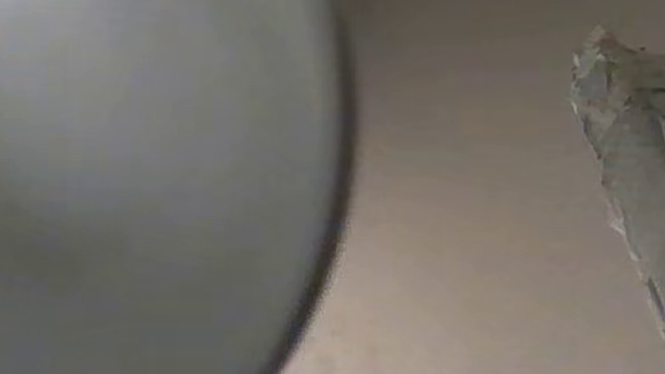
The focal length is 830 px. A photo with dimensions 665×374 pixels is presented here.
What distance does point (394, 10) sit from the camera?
0.16m

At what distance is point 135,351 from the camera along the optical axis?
0.417ft

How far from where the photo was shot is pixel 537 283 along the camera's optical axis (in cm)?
16.0

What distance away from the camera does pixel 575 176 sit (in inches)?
6.21

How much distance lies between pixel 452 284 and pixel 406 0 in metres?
0.05

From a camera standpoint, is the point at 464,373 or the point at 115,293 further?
the point at 464,373

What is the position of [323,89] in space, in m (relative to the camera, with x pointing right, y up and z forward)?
(-0.001, 0.013, 0.107)

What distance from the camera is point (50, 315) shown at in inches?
5.39

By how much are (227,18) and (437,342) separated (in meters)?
0.07

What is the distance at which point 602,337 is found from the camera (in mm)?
159

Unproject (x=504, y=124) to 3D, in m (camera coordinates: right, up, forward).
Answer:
(0.031, 0.012, 0.158)

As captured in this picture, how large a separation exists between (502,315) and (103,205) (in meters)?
0.08

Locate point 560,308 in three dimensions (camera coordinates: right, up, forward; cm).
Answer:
(4.1, -2.2, 15.9)

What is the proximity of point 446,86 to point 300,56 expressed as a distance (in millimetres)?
49

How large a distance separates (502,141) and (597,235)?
0.02 metres

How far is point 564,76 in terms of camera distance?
15.7 cm

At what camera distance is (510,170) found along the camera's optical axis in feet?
0.52

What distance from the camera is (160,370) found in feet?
0.40

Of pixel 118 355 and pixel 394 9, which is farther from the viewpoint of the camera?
pixel 394 9
